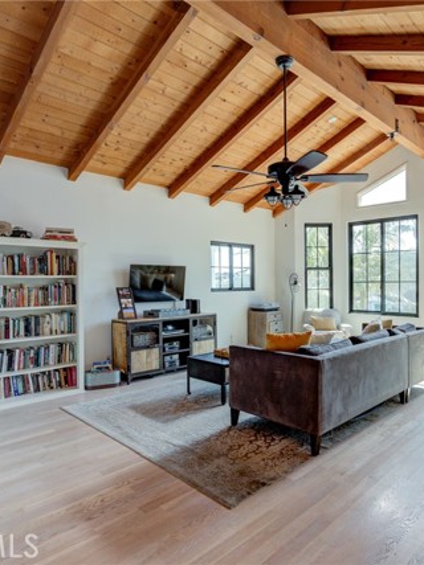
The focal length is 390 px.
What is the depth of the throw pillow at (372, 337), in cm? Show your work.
Edges: (351, 340), (389, 332)
Actual size: about 38.6 cm
Apparent size = sqrt((389 - 351)^2 + (340 - 332)^2) = 39 px
Distance from the camera = focal length * actual size / apparent size = 390 * 38.6 / 39 = 386.0 cm
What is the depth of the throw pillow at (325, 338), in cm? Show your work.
Edges: (310, 336), (341, 335)
Actual size: about 31.3 cm
Apparent size = sqrt((341 - 310)^2 + (336 - 335)^2) = 31 px
Distance from the camera = focal length * actual size / apparent size = 390 * 31.3 / 31 = 393.8 cm
